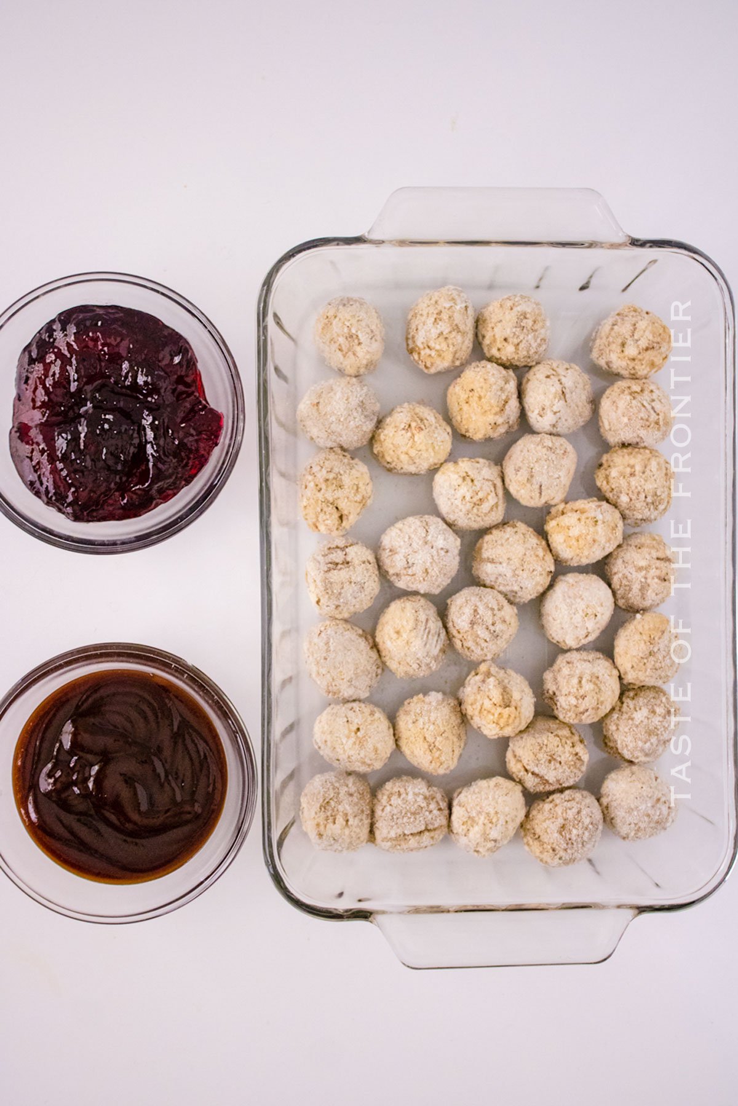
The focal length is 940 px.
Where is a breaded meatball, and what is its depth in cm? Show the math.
Location: (440, 330)
Edges: (432, 372), (451, 284)
Apparent size = sqrt((451 - 432)^2 + (372 - 284)^2) = 90 px
Real size ≈ 4.5 cm
Distance from the camera = focal length * real size / apparent size = 940 * 4.5 / 90 = 47.0 cm
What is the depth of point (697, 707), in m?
0.513
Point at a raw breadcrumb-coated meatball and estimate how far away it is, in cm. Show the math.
Location: (430, 732)
Edges: (424, 695), (440, 774)
Apparent size = sqrt((440 - 424)^2 + (774 - 695)^2) = 81 px
Real size ≈ 4.1 cm
Distance from the camera = focal length * real size / apparent size = 940 * 4.1 / 81 = 47.6 cm
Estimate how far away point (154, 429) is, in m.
0.436
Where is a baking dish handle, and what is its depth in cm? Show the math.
Location: (505, 936)
Edges: (387, 940), (624, 931)
Apparent size = sqrt((624 - 387)^2 + (940 - 931)^2) = 237 px
Real size ≈ 12.5 cm
Distance from the camera = focal length * real size / apparent size = 940 * 12.5 / 237 = 49.6 cm
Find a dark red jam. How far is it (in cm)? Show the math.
Location: (110, 414)
Edges: (105, 308), (114, 518)
Apparent size = sqrt((114 - 105)^2 + (518 - 308)^2) = 210 px
Real size ≈ 9.8 cm
Distance from the camera = focal length * real size / apparent size = 940 * 9.8 / 210 = 43.9 cm
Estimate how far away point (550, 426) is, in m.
0.479
